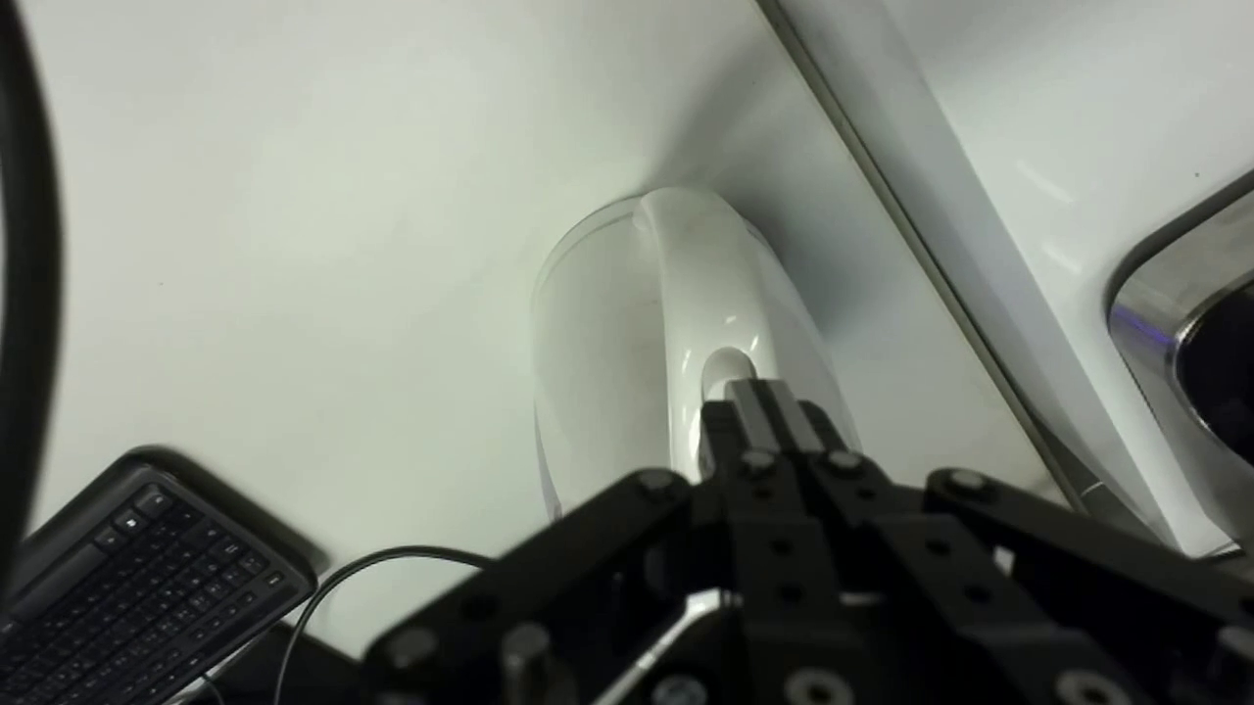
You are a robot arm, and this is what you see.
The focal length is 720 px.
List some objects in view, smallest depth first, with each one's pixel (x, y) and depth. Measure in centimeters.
1. white appliance: [1032, 147], 26.2 cm
2. black keyboard: [144, 582], 51.9 cm

